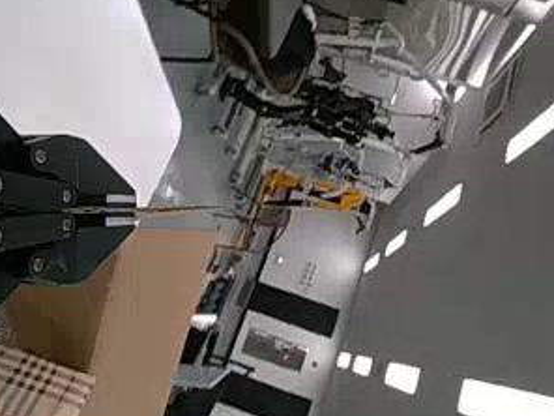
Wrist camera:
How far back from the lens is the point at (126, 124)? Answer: Depth: 58.3cm.
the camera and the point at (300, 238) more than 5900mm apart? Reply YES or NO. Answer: YES
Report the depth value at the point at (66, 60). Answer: The camera is 44.2cm from the point at (66, 60).
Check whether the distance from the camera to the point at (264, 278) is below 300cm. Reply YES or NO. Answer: NO
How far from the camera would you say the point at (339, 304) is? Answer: That's 813.5cm.
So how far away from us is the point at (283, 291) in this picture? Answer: Maybe 807.4cm.
